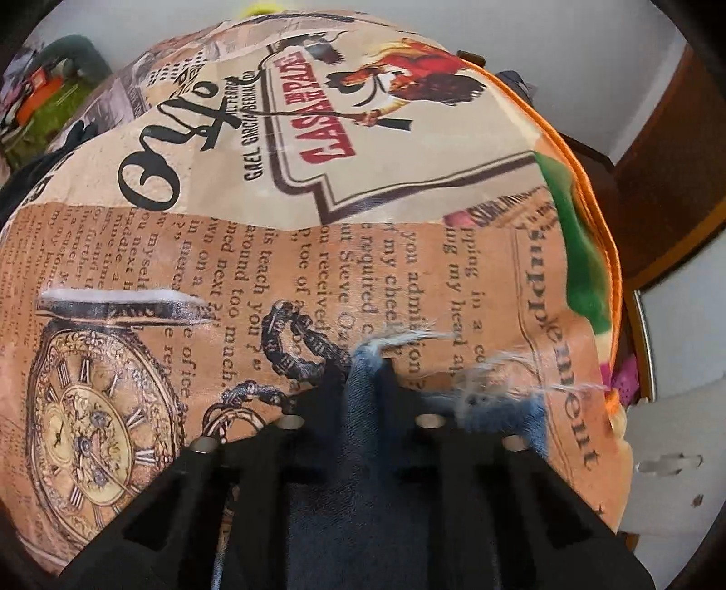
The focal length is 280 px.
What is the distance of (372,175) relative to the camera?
17.4cm

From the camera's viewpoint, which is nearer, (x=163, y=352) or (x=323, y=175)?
(x=163, y=352)

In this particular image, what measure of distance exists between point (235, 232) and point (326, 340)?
0.284 feet

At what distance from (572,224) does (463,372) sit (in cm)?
13.3

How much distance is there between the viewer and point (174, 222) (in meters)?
0.14

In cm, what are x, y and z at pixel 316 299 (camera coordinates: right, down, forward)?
(-2.0, -0.1, 14.6)

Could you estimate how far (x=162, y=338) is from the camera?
4.95 inches

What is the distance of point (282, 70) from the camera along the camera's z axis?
240mm

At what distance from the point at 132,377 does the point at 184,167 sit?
5.60 inches

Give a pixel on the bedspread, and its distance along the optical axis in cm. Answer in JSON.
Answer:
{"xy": [317, 204], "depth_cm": 16.7}

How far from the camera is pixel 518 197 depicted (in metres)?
0.15

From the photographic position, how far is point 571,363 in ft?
0.36

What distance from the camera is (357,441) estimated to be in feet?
0.33

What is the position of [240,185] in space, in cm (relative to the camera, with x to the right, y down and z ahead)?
(-7.7, -7.8, 16.7)

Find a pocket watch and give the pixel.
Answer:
[85, 431]

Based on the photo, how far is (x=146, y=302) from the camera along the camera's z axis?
0.417 ft

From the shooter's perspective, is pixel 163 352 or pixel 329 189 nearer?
pixel 163 352

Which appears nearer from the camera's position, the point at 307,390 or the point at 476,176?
the point at 307,390

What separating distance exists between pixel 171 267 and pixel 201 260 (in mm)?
20
